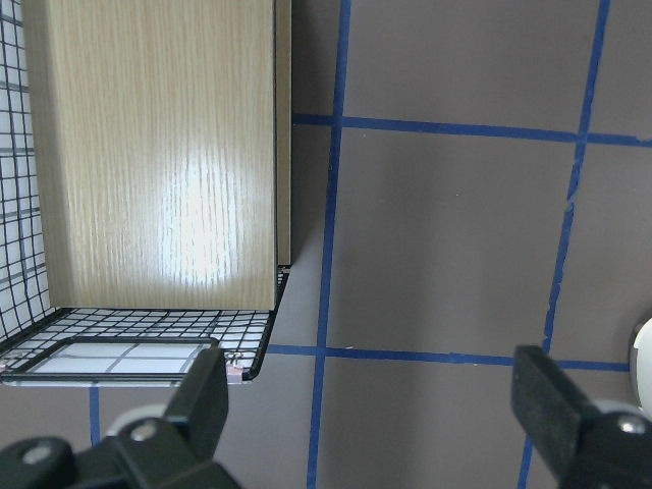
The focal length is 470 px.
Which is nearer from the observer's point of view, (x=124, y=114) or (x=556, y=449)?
(x=556, y=449)

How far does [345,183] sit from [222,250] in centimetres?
14.5

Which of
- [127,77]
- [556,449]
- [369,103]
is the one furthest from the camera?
[369,103]

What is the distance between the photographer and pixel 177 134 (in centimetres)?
38.1

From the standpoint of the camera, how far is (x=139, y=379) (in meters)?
0.307

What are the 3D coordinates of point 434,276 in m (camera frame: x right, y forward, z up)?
(0.108, 0.488, -0.034)

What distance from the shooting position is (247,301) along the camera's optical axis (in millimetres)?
417

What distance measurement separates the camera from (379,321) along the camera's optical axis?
0.494 meters

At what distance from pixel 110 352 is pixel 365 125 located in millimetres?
303

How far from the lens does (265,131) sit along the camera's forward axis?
0.396 m

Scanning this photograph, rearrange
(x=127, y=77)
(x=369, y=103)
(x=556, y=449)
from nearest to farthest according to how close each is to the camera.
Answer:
(x=556, y=449) < (x=127, y=77) < (x=369, y=103)

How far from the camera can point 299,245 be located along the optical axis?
479mm

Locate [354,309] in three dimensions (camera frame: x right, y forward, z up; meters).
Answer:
(0.025, 0.492, -0.068)

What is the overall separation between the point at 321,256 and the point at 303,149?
10.9cm

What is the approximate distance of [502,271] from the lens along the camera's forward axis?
0.488 meters

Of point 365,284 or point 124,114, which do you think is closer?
point 124,114

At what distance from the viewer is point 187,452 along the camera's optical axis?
89 millimetres

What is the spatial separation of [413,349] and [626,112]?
0.321 meters

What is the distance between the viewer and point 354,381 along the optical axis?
1.650ft

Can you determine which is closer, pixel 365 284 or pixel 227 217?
pixel 227 217

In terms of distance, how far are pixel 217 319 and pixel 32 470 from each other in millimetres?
324

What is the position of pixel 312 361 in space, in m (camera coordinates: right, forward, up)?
(-0.019, 0.499, -0.125)

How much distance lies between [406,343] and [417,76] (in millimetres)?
272
